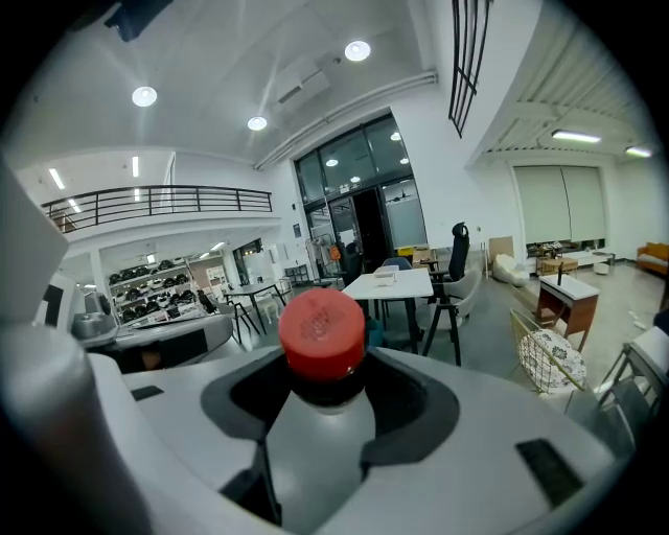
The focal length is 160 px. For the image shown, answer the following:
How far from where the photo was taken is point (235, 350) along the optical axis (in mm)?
2001

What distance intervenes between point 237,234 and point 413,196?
5.896 meters

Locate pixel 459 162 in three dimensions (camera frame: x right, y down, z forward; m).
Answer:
(2.819, -2.425, 2.513)

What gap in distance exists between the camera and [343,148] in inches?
158.99

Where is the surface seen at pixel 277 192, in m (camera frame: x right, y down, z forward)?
(-1.942, -2.841, 5.160)

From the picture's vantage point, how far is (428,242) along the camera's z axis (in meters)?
3.390

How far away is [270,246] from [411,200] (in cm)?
511.6

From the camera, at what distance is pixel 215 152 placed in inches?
133.80

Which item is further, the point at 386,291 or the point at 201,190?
the point at 201,190

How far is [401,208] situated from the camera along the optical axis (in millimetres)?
3744

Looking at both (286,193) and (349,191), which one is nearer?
(349,191)

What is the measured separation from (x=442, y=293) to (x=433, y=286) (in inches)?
4.14

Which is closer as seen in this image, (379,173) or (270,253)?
(379,173)

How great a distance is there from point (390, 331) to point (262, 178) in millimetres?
6261

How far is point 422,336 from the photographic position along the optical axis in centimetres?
152.4

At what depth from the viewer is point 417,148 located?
2.883m

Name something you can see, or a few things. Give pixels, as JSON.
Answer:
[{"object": "matt red cap", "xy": [322, 332]}, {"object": "small bottle", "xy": [313, 444]}]

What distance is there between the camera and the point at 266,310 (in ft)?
8.640
